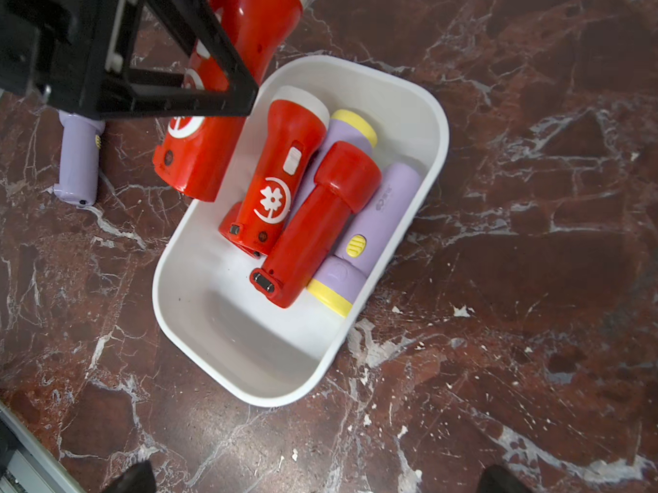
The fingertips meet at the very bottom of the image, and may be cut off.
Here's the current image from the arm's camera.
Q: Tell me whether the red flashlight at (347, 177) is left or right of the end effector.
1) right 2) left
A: 1) right
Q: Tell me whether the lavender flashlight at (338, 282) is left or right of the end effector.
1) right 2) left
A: 1) right
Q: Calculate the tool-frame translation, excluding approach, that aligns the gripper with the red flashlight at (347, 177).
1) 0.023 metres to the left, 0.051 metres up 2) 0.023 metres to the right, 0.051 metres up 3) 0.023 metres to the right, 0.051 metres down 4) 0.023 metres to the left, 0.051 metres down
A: 2) 0.023 metres to the right, 0.051 metres up
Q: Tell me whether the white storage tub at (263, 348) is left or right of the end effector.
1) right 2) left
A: 2) left
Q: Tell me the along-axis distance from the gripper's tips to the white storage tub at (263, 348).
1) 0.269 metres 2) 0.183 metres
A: 2) 0.183 metres
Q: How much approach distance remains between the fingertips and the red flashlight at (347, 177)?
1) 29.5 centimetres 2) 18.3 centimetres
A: 2) 18.3 centimetres
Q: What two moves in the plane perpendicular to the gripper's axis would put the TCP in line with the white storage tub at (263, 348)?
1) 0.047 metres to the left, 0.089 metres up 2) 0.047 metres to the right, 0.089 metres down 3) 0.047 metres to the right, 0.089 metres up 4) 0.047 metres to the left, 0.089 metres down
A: 4) 0.047 metres to the left, 0.089 metres down
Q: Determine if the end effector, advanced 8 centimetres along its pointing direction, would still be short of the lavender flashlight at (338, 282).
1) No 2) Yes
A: 2) Yes
